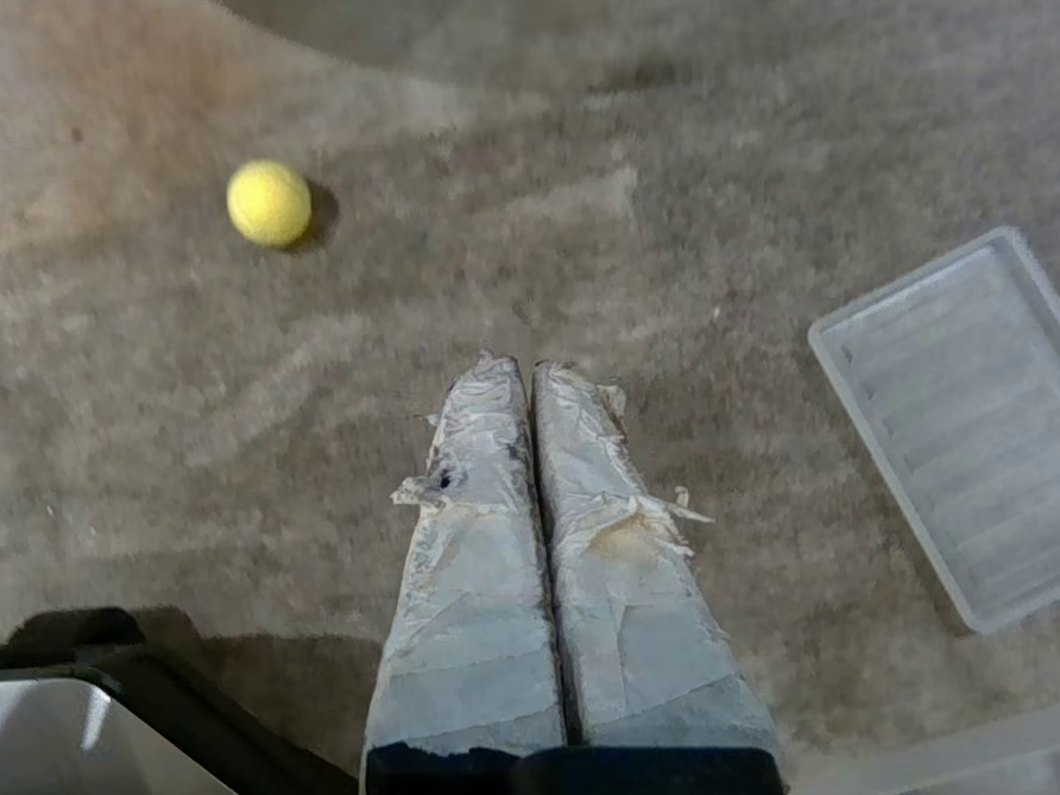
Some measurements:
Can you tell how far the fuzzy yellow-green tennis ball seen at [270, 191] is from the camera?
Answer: 59.8 cm, roughly.
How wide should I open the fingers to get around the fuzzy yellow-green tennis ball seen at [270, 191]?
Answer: 6.5 cm or so.
